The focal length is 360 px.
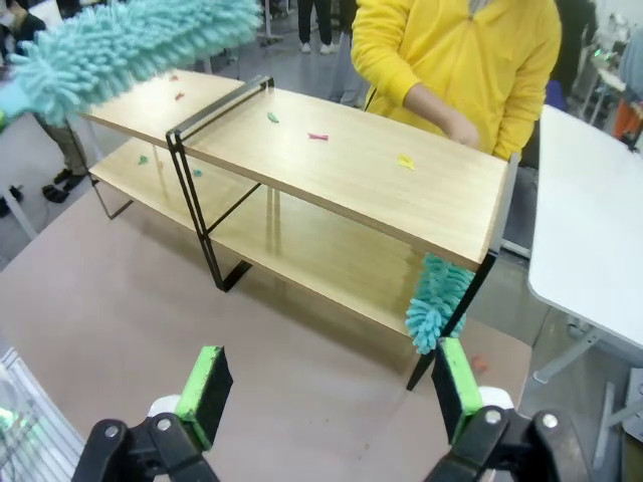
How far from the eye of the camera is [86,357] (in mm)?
589

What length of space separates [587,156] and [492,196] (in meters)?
1.100

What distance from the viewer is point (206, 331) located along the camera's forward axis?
0.645 meters

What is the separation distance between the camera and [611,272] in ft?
2.364

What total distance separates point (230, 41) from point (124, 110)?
300mm

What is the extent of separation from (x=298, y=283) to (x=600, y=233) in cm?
87.3

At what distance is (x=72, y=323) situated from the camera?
2.082 ft

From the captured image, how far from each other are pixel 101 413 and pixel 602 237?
1.255m

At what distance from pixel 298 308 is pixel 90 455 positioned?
0.611m

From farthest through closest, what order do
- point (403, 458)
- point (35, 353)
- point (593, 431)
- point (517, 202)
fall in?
1. point (517, 202)
2. point (593, 431)
3. point (35, 353)
4. point (403, 458)

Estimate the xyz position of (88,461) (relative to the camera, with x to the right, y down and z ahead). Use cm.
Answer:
(-6.6, 6.0, 7.5)

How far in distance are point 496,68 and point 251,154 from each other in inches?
20.07

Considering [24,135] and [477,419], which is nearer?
[477,419]

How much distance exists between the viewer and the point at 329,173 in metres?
0.406

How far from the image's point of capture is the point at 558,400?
1.158 meters

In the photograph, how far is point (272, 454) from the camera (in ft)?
1.660

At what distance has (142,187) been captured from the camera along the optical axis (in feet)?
2.202

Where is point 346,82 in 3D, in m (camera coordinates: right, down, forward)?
(0.196, -1.354, 2.764)

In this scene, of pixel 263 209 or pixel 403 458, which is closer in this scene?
pixel 403 458

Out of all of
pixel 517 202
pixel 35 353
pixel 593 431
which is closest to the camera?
pixel 35 353

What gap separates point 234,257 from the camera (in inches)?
30.07

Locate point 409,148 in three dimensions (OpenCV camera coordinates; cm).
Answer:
(11.2, -12.8, 44.4)

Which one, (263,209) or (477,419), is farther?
(263,209)
